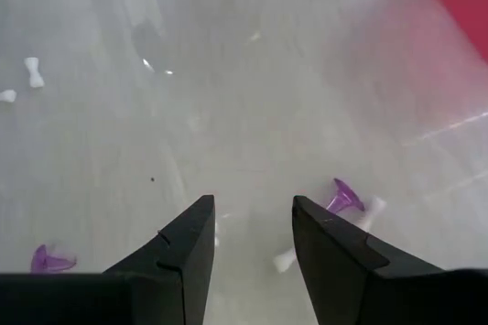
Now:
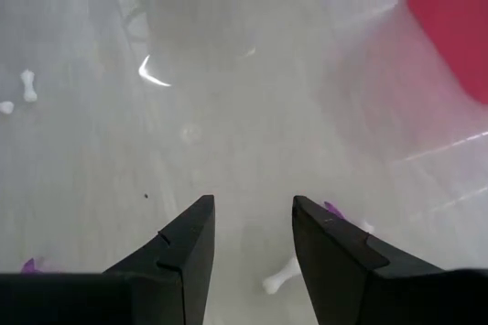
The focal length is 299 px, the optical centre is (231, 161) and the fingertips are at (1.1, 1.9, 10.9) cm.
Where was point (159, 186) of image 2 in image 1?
[166, 170]
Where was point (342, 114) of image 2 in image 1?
[351, 94]
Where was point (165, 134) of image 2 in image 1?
[170, 121]
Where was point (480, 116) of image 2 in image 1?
out of view
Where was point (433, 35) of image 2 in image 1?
[447, 2]
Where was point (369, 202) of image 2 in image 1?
[381, 180]
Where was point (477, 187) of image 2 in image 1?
out of view
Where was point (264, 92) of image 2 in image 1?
[270, 76]
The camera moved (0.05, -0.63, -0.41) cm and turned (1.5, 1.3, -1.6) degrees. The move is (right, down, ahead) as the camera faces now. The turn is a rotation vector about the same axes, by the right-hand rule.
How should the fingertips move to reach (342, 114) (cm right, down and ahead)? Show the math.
Match in image 1: (351, 94)
Lens distortion: small
Without the rotation = (351, 94) rotated by (-1.5, -1.3, 1.6) degrees = (344, 106)
Shift in y = 106 − 114 = -8 px, too small to triangulate
Depth by eye ≈ 20.2 cm
Right of the camera = (x − centre x) × depth / focal length = (342 − 231) × 20.2 / 299 = 7.5 cm
Down from the camera = (y − centre y) × depth / focal length = (114 − 161) × 20.2 / 299 = -3.2 cm
From the fingertips = (right, down, depth) − fingertips = (7.5, -3.2, 20.2) − (1.1, 1.9, 10.9) = (6.4, -5.1, 9.3) cm
Between the fingers? no
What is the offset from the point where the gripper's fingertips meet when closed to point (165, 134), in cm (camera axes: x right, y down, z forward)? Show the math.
Match in image 1: (170, 121)
Lens distortion: small
Without the rotation = (170, 121) rotated by (-1.5, -1.3, 1.6) degrees = (164, 127)
Shift in y = 127 − 134 = -7 px, too small to triangulate
Depth by eye ≈ 20.5 cm
Right of the camera = (x − centre x) × depth / focal length = (165 − 231) × 20.5 / 299 = -4.5 cm
Down from the camera = (y − centre y) × depth / focal length = (134 − 161) × 20.5 / 299 = -1.9 cm
From the fingertips = (right, down, depth) − fingertips = (-4.5, -1.9, 20.5) − (1.1, 1.9, 10.9) = (-5.6, -3.8, 9.6) cm
Between the fingers? no
